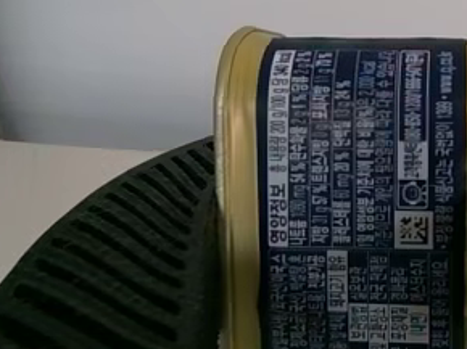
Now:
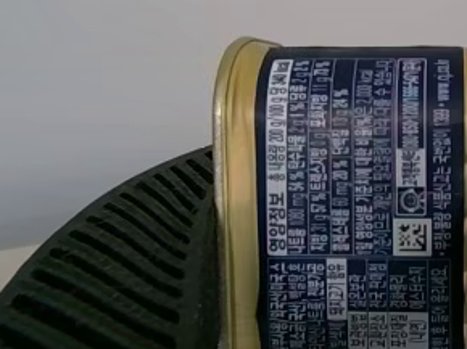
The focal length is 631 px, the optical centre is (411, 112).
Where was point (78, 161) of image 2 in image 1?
hidden
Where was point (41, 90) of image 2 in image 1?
hidden
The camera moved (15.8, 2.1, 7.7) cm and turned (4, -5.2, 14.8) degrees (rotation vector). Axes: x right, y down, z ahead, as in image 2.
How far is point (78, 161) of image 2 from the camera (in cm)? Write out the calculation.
In image 1: hidden, so can't triangulate
Depth ≈ 45.5 cm
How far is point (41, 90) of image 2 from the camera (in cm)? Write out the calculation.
In image 1: hidden, so can't triangulate
Depth ≈ 41.5 cm
